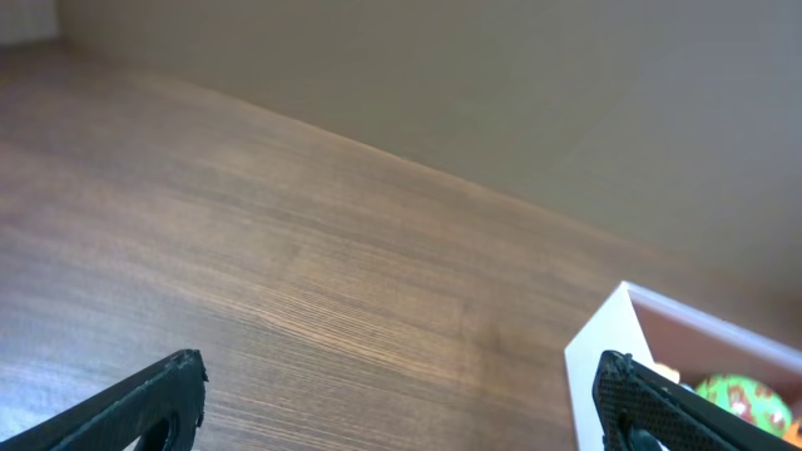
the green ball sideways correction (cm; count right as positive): +26.3
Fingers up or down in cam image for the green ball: down
